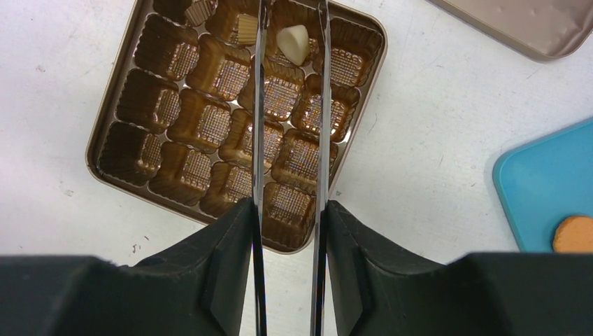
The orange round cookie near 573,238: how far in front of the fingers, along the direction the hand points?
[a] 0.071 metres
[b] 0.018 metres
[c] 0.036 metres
[c]

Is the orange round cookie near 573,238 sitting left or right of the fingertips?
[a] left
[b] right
[b]

